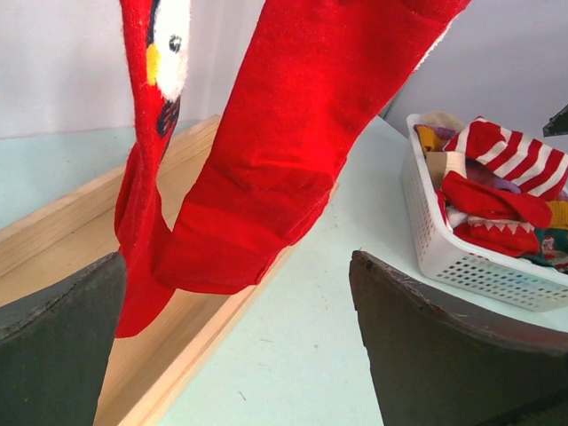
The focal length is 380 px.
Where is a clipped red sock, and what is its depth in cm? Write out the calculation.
Location: (484, 201)
Opposite edges: (491, 218), (500, 190)
Span in the image = sqrt((500 - 491)**2 + (218 - 190)**2) = 29 px
Physical span ~ 3.9 cm
Depth = focal length * physical span / span in the image = 380 * 3.9 / 29 = 51.1 cm
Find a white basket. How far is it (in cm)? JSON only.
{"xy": [460, 264], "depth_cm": 49.0}
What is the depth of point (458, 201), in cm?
52.8
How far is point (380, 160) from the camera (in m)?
0.761
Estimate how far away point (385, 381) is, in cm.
11.3
